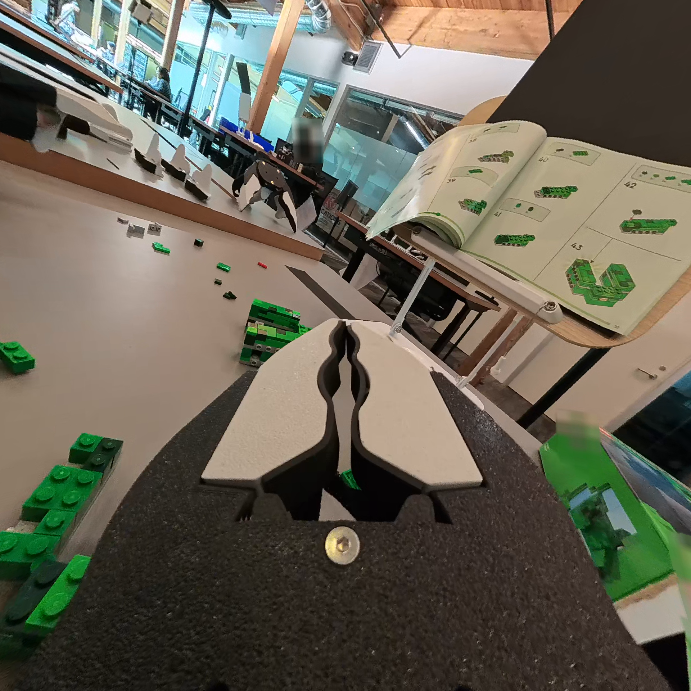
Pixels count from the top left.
Behind pixel column 617, row 23, at a greater camera distance, sits pixel column 423, row 140, by 385.0 centimeters.
From where the picture was taken, pixel column 122, row 350 is about 19.6 centimeters away.
From the look of it, pixel column 118, row 40 is 435.1 centimeters from the camera.
A string stretched from pixel column 423, row 140 to pixel column 512, row 59 would measure 121.6 centimeters.
The distance from pixel column 617, row 23 to pixel column 91, row 624 is 64.0 centimeters.
Measured from the camera, pixel column 91, row 624 is 4.4 centimeters away.
